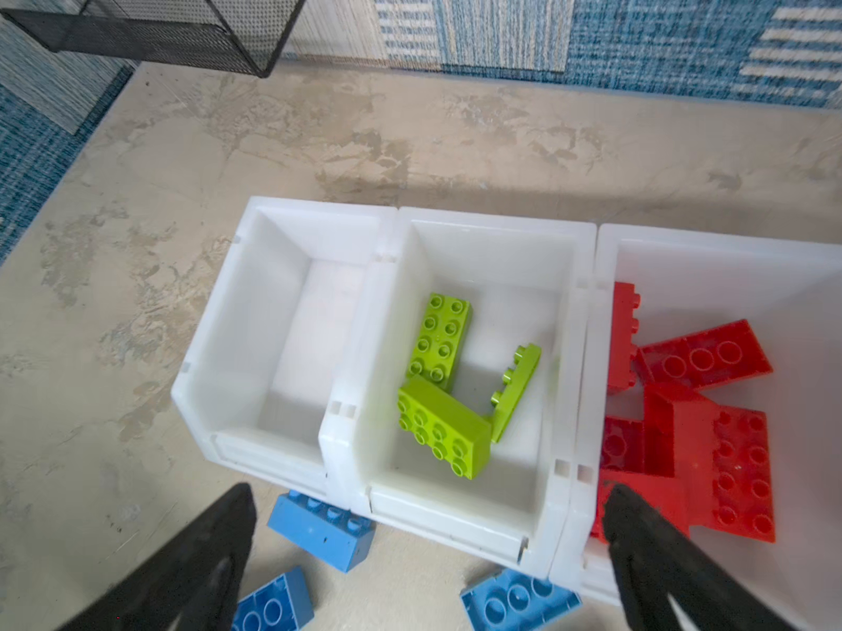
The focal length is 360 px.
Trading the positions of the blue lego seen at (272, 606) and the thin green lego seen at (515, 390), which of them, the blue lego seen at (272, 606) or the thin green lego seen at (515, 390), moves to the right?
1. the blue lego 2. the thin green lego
1
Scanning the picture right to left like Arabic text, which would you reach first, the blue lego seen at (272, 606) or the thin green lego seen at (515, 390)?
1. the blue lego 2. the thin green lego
2
